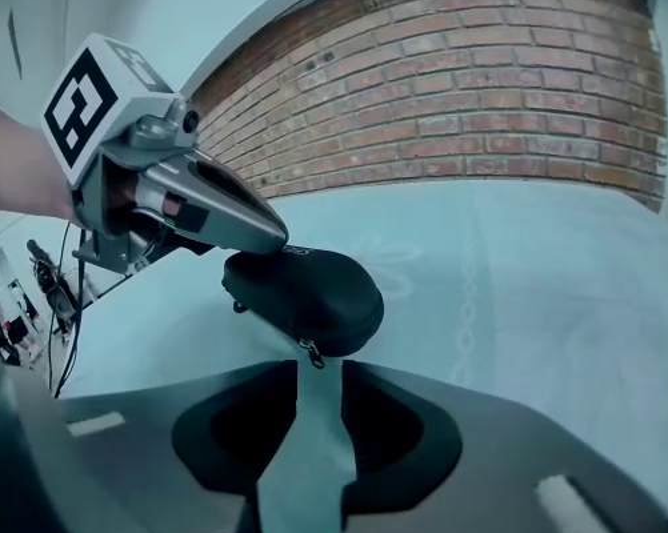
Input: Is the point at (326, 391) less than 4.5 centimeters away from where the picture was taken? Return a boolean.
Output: false
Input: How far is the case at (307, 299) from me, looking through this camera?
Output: 11.9 centimeters
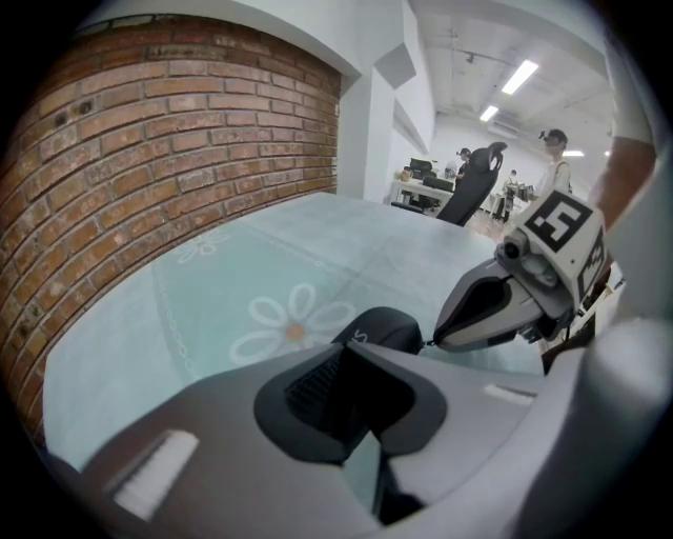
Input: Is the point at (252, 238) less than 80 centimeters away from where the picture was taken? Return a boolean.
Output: true
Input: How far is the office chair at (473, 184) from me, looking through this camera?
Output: 60.0 centimeters
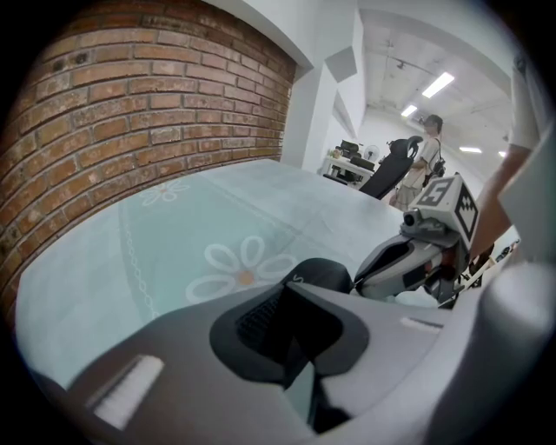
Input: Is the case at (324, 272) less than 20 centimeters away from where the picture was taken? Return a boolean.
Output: true
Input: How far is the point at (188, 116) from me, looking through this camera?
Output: 34.1 centimeters
